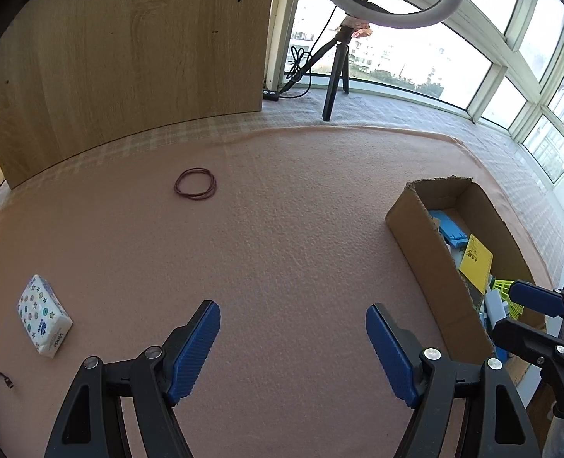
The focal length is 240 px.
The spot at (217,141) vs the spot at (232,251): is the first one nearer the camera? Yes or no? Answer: No.
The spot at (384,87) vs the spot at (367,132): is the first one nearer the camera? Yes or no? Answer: No.
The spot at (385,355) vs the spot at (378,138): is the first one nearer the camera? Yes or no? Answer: Yes.
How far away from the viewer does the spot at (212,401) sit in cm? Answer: 14.7 centimetres.
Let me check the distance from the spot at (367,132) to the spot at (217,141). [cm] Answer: 26.6 centimetres.
